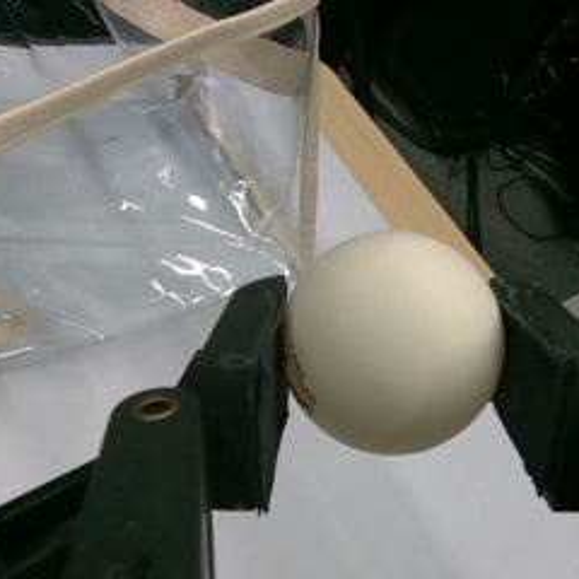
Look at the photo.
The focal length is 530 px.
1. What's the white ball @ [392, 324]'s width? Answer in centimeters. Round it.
4
